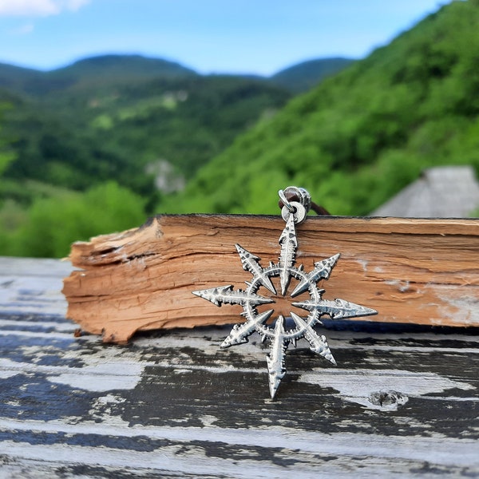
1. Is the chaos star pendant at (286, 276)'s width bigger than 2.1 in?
No
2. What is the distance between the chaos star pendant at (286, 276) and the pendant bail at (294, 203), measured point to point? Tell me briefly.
About 0.7 in.
